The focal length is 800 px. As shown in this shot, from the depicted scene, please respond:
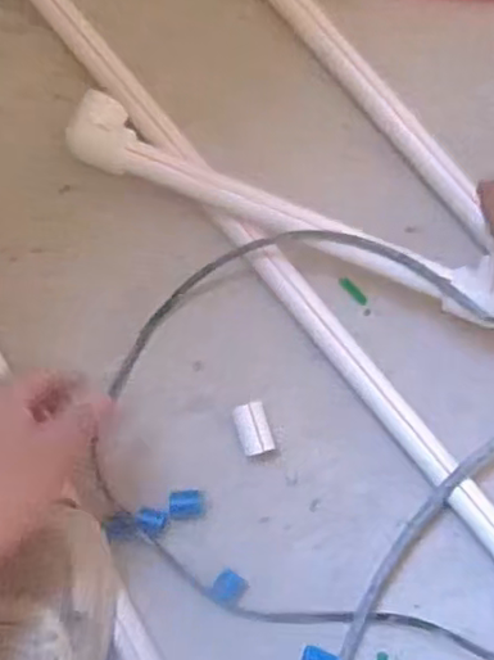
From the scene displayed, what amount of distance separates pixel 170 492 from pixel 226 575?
7.7 centimetres

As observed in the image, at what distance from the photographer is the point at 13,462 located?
48.7 cm

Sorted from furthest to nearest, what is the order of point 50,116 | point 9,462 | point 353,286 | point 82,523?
1. point 50,116
2. point 353,286
3. point 82,523
4. point 9,462

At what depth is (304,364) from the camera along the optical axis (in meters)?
0.623

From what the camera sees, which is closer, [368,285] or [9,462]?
[9,462]

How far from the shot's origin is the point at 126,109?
0.630 meters

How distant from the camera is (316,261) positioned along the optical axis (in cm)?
64.3

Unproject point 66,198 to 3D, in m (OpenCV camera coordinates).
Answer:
(-0.148, -0.108, 0.670)

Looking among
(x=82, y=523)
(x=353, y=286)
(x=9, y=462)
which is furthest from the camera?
(x=353, y=286)

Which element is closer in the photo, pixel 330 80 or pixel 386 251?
pixel 386 251

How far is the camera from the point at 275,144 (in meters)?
0.690

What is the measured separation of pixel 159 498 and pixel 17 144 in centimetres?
31.9

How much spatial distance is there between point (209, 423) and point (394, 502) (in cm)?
15.6

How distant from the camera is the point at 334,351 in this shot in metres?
0.614

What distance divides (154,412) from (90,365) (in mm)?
62

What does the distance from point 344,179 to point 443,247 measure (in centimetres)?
10.4

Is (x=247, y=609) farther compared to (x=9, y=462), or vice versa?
(x=247, y=609)

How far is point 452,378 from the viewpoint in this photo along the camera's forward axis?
23.99 inches

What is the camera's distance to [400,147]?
24.92 inches

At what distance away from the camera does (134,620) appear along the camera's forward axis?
589 mm

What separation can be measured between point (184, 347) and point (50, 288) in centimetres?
11.9

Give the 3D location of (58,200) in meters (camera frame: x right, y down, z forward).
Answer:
(-0.154, -0.105, 0.669)

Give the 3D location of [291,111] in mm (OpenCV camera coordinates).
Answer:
(38, -183, 677)
